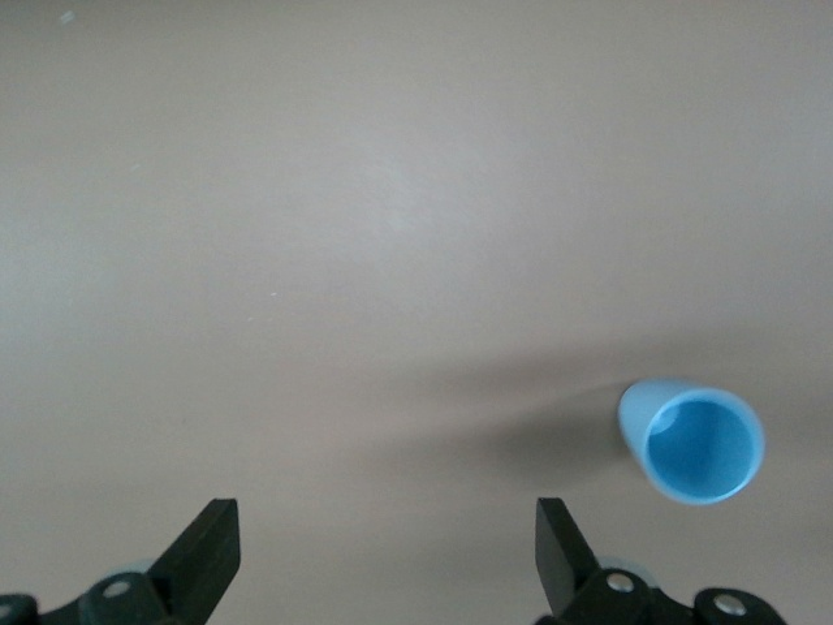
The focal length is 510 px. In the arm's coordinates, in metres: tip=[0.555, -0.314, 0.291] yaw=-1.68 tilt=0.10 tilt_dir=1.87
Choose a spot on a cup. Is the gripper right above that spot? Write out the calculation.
Cup: pixel (694, 444)
Going straight down, the gripper lands at: (440, 343)
Error right in the picture ≈ 0.214 m
Error up in the picture ≈ -0.083 m
Picture right, in the arm's axes = (cos(yaw), sin(yaw)) = (cos(-1.68), sin(-1.68)) = (-0.109, -0.994)
Picture up, in the arm's axes = (-sin(yaw), cos(yaw)) = (0.994, -0.109)
Move = error right × picture right + error up × picture up = 0.214 × (-0.109, -0.994) + (-0.083) × (0.994, -0.109) = (-0.106, -0.204) m
Target = tip + move = (0.555, -0.314) + (-0.106, -0.204) = (0.449, -0.518) m
Length of the move = √((-0.106)² + (-0.204)²) = 0.230 m
Lined up (within 0.02 m)? 0.230 ≥ 0.02, so no
